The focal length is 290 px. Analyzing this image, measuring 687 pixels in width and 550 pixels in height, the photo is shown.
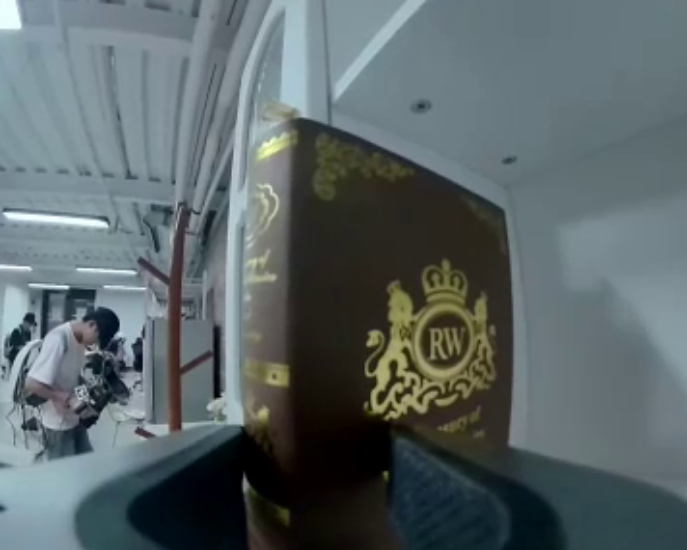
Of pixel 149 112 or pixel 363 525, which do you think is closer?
pixel 363 525

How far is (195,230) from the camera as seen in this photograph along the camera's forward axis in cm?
292.1

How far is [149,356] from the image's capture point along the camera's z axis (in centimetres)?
196.0

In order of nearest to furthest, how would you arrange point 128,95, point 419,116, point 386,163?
point 386,163 < point 419,116 < point 128,95

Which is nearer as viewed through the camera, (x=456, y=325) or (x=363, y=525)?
(x=363, y=525)

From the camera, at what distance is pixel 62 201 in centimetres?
234.1

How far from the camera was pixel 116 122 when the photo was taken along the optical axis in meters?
1.694

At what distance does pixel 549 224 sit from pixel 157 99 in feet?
7.412

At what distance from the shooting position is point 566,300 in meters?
0.252

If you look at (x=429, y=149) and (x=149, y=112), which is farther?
(x=149, y=112)

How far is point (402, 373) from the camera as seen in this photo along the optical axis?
103 millimetres

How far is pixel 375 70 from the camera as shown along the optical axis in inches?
6.32

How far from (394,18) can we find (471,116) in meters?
0.098

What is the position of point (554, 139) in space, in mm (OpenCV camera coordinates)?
(187, -118, 218)

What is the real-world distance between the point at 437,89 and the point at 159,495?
0.239 m

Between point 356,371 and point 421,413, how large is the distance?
0.035m

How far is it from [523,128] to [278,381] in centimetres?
26.0

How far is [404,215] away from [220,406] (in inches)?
61.97

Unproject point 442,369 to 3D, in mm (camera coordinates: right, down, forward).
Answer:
(40, 38, 113)

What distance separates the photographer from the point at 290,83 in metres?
0.214

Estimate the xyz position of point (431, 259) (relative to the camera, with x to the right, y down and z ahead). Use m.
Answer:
(0.035, -0.006, 0.115)

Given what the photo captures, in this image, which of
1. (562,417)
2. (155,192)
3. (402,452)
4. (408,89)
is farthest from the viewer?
(155,192)

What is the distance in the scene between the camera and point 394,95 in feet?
0.596
